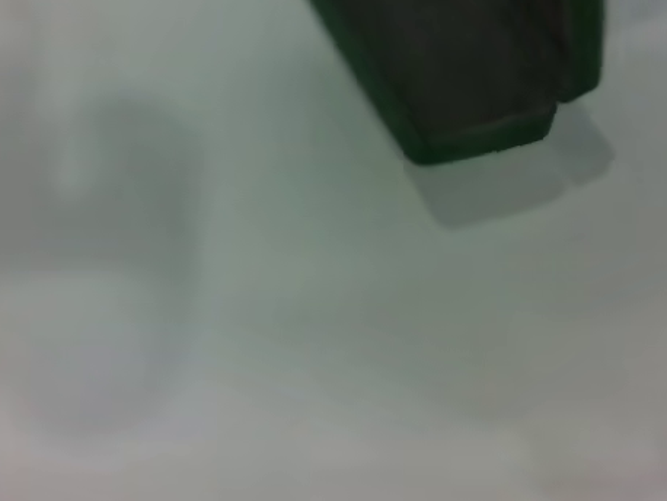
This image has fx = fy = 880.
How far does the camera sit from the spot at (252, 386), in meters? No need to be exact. 0.38 meters from the camera.
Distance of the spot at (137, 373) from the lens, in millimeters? It's about 383 millimeters away.
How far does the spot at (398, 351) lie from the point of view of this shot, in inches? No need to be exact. About 15 inches from the camera.
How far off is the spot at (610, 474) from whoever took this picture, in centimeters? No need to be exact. Maybe 34 centimeters.
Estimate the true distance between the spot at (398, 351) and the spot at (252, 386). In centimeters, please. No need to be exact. Straight line: 6 centimeters.
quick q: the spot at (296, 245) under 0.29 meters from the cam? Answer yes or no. no
